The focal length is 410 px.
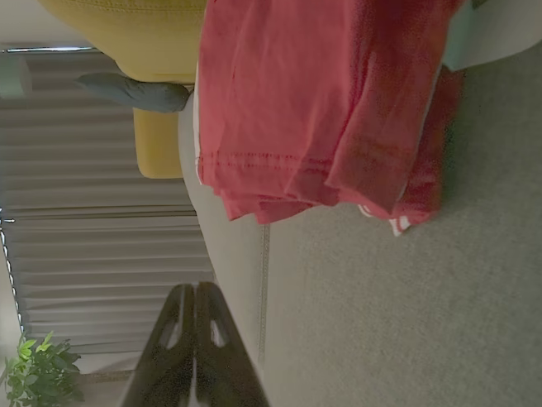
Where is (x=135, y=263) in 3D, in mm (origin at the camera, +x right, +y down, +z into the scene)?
(-1356, 593, 3939)

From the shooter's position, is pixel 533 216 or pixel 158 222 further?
pixel 158 222

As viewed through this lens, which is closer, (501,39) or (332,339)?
(501,39)

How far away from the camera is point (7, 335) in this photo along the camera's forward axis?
12.340 feet

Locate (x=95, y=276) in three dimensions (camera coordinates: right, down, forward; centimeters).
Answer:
(-177.5, 72.7, 386.9)

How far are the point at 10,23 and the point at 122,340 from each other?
3157mm

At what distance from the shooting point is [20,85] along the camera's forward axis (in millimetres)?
2883

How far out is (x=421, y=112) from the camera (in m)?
0.146

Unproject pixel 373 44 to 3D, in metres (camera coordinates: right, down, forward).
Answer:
(0.031, -0.049, 0.143)

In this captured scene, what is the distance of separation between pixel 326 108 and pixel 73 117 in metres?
3.873

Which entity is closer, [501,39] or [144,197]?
[501,39]

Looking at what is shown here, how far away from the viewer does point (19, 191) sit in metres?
3.533

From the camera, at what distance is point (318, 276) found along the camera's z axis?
0.928 ft

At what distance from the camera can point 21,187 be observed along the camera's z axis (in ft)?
11.567

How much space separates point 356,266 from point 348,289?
1.7cm

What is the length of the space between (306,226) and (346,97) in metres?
0.161

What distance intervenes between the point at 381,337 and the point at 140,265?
402.2cm

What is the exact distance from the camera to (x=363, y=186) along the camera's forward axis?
0.147 m

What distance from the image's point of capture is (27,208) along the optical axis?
11.732 ft

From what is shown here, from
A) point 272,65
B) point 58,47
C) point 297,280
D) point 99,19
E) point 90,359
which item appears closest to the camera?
point 272,65

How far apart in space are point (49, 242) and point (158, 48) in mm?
3638

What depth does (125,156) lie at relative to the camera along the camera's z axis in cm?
369.6

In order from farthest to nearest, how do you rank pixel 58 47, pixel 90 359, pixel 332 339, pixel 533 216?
pixel 90 359, pixel 58 47, pixel 332 339, pixel 533 216
